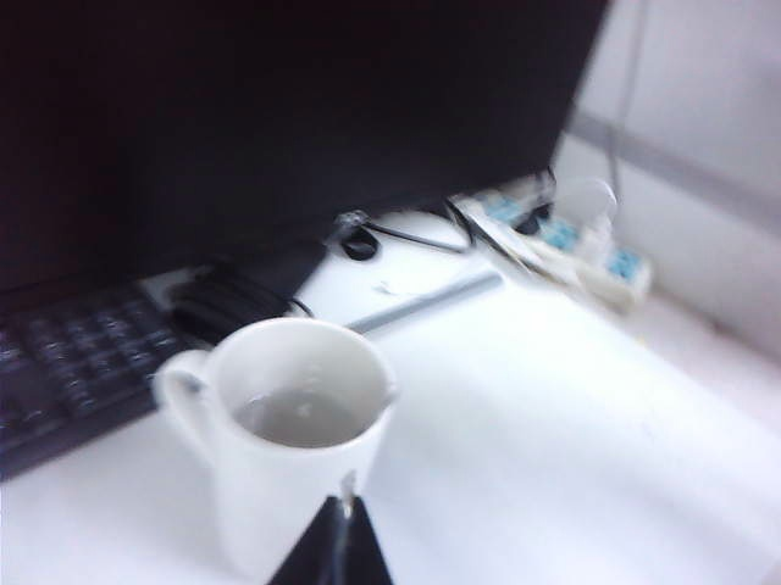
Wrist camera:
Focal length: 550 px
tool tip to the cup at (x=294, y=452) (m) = 0.121
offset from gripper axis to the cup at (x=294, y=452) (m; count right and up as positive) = [-0.032, -0.075]
